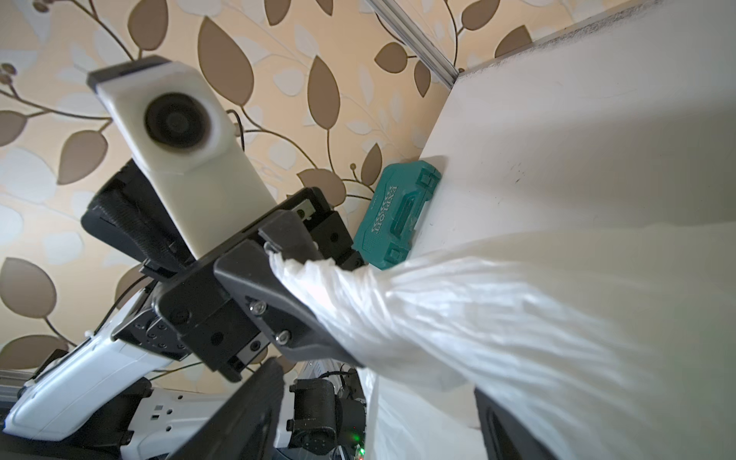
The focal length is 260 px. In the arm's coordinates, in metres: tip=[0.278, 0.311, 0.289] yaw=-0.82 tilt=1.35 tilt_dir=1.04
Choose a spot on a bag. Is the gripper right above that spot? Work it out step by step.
Bag: pixel (319, 278)
Where the gripper would land: (375, 372)
Offset right in the image ≈ 0.016 m (as if seen from straight overhead; perspective puts the point's pixel left of the landing spot)
Offset up in the image ≈ 0.017 m
Image right, in the arm's axes = (cos(yaw), sin(yaw)) = (cos(-0.82), sin(-0.82)) = (0.682, -0.731)
Image up, in the arm's axes = (-sin(yaw), cos(yaw)) = (0.731, 0.682)
Move = offset right × image right + offset up × image up = 0.016 × (0.682, -0.731) + 0.017 × (0.731, 0.682) = (0.023, 0.000) m
Goal = tip + move = (0.278, 0.311) + (0.023, 0.000) = (0.301, 0.311) m
Length of the move = √(0.023² + 0.000²) = 0.023 m
Lined up (within 0.02 m)? 0.023 ≥ 0.02, so no
